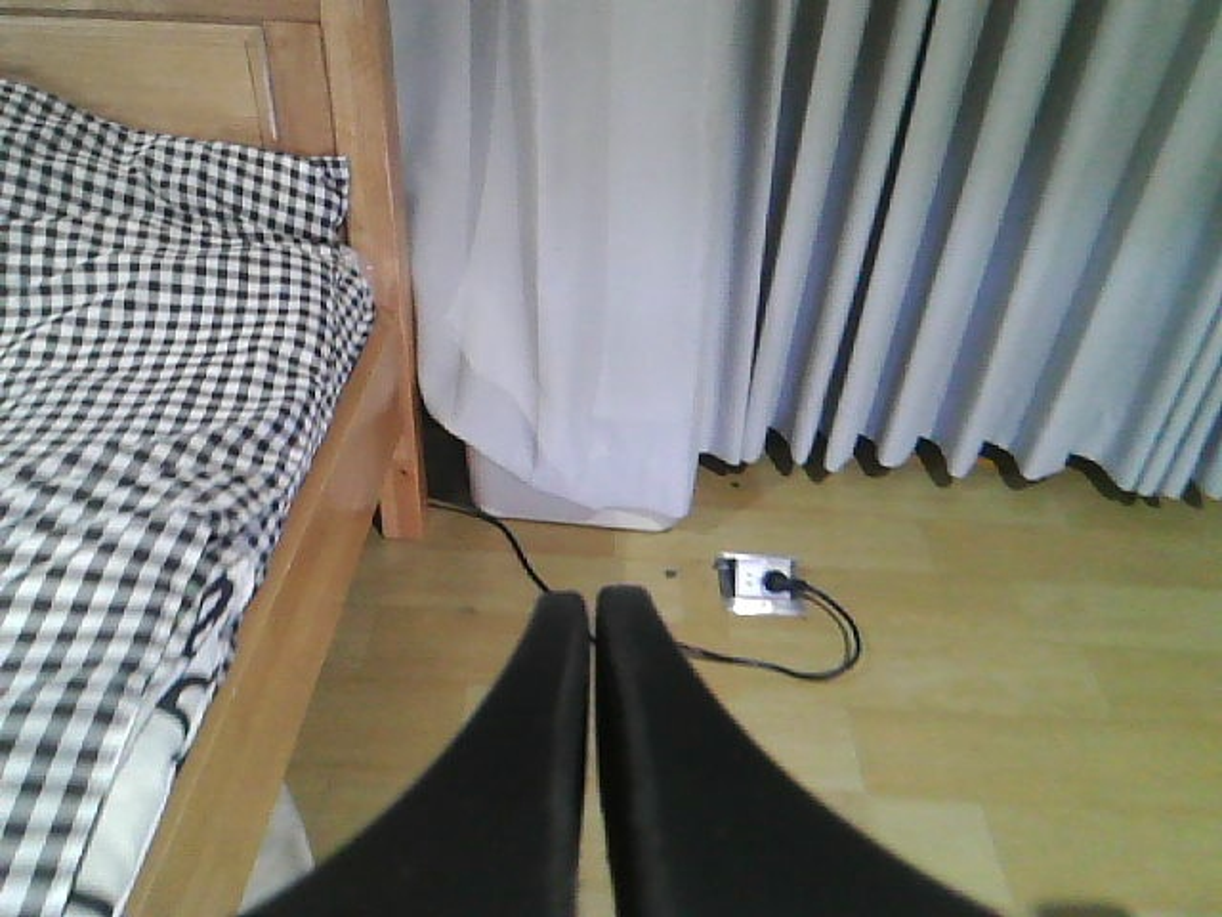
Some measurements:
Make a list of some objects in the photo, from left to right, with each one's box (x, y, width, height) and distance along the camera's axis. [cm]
1. black white checkered bedding: [0, 82, 372, 833]; 93.5 cm
2. wooden bed frame: [0, 0, 424, 917]; 108.4 cm
3. white curtain: [391, 0, 831, 518]; 121.7 cm

